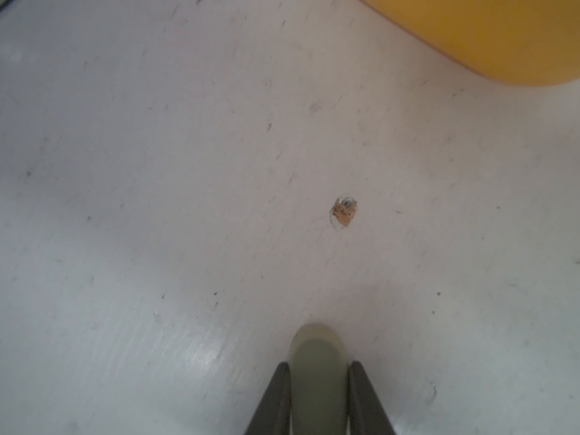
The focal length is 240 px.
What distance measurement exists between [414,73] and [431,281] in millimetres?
79

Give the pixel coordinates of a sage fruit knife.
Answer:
[317, 345]

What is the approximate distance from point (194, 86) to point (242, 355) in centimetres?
10.6

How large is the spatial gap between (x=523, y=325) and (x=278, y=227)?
101mm

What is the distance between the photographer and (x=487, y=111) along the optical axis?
9.5cm

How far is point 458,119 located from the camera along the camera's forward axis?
0.313 feet

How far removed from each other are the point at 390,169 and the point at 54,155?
0.138 m

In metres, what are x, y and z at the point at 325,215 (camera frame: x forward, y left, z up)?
(0.098, -0.015, 0.000)

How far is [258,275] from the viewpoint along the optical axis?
9.8 centimetres

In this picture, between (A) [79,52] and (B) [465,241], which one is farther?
(A) [79,52]

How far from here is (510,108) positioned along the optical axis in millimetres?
94

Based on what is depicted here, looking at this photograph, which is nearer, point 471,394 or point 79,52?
point 471,394

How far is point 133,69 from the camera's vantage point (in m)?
0.111

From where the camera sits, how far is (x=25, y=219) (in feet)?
0.351

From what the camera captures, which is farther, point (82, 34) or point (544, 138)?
point (82, 34)

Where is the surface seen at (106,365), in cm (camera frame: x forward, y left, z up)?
(9.8, 7.3, -5.5)

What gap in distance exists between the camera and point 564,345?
0.083 metres

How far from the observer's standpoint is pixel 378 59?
0.333 feet
